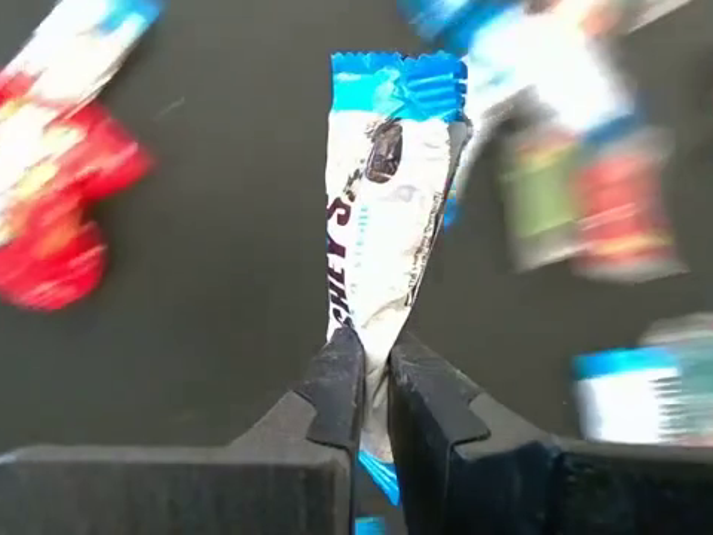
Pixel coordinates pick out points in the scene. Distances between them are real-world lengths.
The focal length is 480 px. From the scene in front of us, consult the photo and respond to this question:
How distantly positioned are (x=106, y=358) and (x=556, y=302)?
215 mm

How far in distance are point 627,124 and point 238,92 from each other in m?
0.207

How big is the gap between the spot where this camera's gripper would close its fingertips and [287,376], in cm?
11.3

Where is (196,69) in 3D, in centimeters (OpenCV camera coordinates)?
(-7.1, -8.8, 21.0)

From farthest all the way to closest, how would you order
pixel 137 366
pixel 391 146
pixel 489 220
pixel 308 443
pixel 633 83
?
pixel 633 83, pixel 489 220, pixel 137 366, pixel 391 146, pixel 308 443

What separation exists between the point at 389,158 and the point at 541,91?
0.182m

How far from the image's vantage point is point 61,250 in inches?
6.97

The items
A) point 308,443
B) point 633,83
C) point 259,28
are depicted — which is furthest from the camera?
point 633,83

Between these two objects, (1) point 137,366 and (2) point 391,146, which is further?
(1) point 137,366

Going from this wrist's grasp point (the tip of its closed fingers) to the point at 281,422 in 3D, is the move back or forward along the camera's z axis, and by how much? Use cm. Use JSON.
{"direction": "back", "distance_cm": 4.6}

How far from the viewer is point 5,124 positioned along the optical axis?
177 millimetres

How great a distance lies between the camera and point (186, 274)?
204mm

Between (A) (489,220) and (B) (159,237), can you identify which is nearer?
(B) (159,237)

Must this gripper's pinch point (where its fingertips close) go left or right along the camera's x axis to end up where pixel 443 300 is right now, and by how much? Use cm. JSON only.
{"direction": "right", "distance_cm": 3.8}

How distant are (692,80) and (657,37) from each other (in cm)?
3.2

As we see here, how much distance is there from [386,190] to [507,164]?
0.569ft

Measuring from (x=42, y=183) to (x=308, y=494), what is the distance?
18.5 centimetres

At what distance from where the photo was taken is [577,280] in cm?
25.5

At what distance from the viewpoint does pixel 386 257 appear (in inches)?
3.63

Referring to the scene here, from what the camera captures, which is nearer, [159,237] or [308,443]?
[308,443]

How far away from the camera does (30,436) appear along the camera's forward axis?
0.184 m

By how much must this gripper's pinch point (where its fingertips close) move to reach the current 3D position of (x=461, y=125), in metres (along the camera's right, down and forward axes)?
(0.015, -0.046, -0.020)

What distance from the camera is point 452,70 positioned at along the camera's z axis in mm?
89

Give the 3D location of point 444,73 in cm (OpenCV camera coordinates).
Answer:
(1.6, -3.5, 8.9)

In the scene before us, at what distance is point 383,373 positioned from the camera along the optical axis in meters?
0.091

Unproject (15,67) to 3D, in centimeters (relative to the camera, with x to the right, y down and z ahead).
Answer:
(-13.6, -8.0, 18.3)

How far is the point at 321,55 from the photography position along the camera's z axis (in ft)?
0.738
